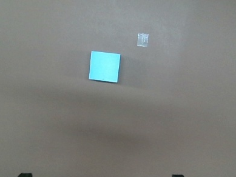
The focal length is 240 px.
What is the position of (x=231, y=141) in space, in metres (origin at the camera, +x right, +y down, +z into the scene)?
(0.285, 0.133, 0.586)

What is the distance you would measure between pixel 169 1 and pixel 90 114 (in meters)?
0.324

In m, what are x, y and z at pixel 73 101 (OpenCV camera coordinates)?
(-0.108, 0.033, 0.576)

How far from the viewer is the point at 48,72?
0.563 metres

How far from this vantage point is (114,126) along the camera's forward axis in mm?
585

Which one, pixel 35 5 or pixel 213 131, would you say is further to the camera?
pixel 213 131

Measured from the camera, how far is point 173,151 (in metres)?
0.592

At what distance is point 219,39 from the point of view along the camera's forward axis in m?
0.547

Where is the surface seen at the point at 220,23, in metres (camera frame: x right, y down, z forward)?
(0.238, -0.151, 0.541)

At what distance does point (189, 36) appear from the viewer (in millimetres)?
548

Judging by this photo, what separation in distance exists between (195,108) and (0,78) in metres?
0.478

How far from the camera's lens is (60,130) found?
585 mm

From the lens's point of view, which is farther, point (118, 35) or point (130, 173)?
point (130, 173)

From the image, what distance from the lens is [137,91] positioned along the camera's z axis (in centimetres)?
57.1

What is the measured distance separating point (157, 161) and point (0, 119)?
40.7 cm

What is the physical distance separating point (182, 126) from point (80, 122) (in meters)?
0.254

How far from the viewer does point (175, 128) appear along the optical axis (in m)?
0.583

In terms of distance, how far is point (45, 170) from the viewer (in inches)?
23.64

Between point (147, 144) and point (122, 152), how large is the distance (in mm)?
66

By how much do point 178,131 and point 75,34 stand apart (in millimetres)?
342

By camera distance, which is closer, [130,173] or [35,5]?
[35,5]
